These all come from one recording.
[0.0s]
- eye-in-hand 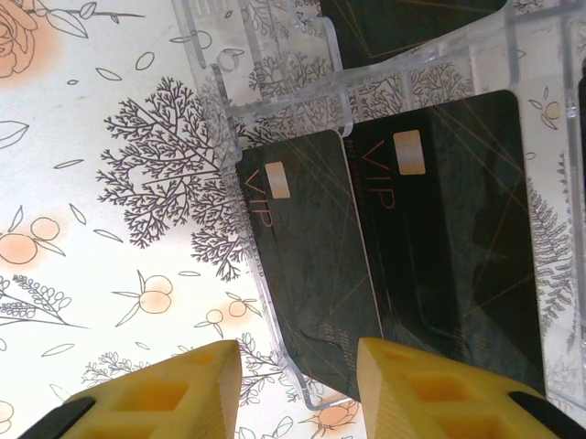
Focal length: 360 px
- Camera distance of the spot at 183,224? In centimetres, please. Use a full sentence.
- The range from the camera to the spot at 183,224 is 12.9 cm.
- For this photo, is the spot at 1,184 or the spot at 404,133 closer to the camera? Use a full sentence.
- Of the spot at 1,184 and the spot at 404,133, the lower depth value goes to the spot at 404,133.
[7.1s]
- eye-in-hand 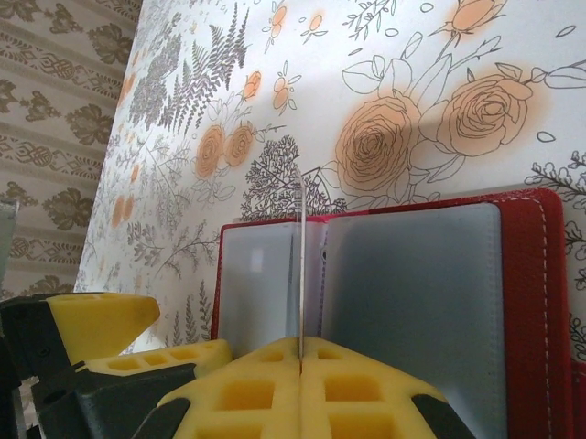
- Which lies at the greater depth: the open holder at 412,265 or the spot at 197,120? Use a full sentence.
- Of the open holder at 412,265 and the spot at 197,120, the more remote from the camera is the spot at 197,120.
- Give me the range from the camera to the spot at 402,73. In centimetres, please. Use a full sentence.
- The spot at 402,73 has a depth from the camera of 13.7 cm.
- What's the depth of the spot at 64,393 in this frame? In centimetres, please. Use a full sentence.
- From the look of it, the spot at 64,393 is 11.2 cm from the camera.
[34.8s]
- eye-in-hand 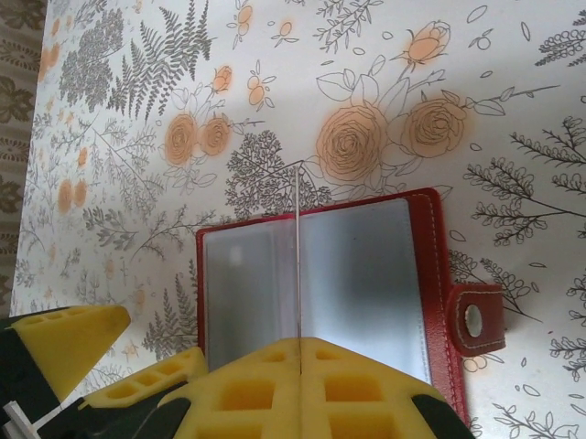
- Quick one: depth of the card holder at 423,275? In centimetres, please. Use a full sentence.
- The distance between the lens and the card holder at 423,275 is 15.2 cm.
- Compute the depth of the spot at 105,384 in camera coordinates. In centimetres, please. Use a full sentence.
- From where the picture was taken, the spot at 105,384 is about 31.0 cm away.
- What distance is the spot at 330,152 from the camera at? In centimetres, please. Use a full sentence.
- The spot at 330,152 appears at a camera distance of 18.7 cm.
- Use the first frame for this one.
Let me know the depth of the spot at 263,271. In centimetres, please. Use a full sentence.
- The camera's distance to the spot at 263,271 comes out to 13.5 cm.
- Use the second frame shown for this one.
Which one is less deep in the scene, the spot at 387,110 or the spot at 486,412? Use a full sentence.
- Checking the spot at 387,110 against the spot at 486,412, the one with less depth is the spot at 486,412.
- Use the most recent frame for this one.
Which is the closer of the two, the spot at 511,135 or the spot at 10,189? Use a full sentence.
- Of the spot at 511,135 and the spot at 10,189, the one in front from the camera's view is the spot at 511,135.
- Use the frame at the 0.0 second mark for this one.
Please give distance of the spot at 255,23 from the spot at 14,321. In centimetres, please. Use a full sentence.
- Measured in 3D, the distance from the spot at 255,23 to the spot at 14,321 is 13.2 cm.
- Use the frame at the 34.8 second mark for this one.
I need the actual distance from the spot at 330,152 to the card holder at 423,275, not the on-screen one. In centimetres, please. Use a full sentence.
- Taking depth into account, the spot at 330,152 and the card holder at 423,275 are 7.7 cm apart.
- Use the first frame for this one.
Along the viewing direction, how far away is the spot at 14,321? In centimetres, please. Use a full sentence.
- The scene depth at the spot at 14,321 is 12.2 cm.
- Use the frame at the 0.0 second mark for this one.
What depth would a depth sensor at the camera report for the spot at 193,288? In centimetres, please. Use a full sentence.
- The camera's distance to the spot at 193,288 comes out to 13.3 cm.
